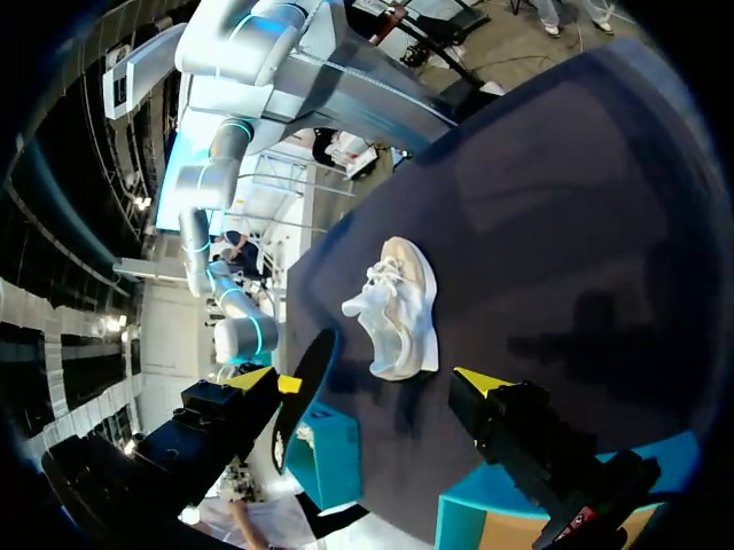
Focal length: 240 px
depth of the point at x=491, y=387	74 millimeters.
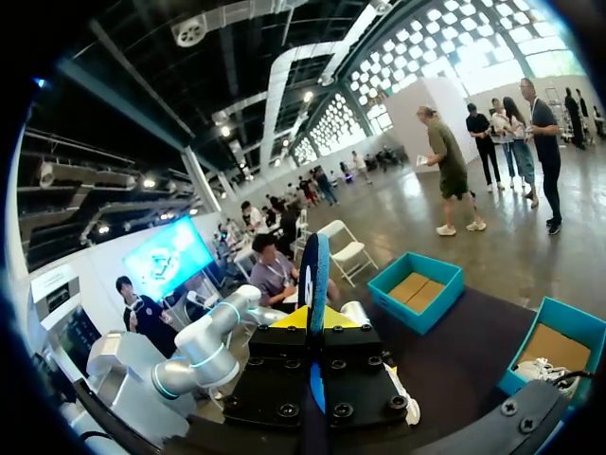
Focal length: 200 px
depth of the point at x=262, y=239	1732 millimeters.
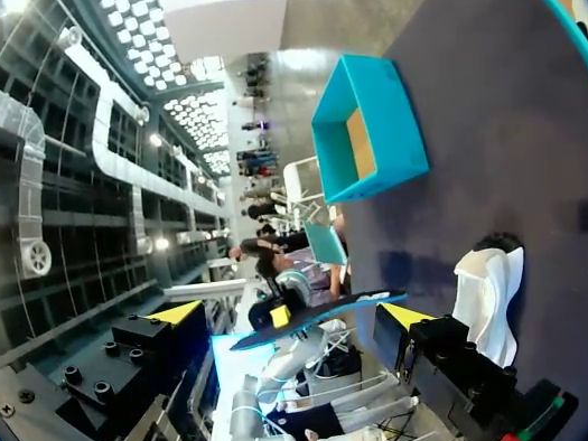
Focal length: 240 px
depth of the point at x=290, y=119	4959 millimeters.
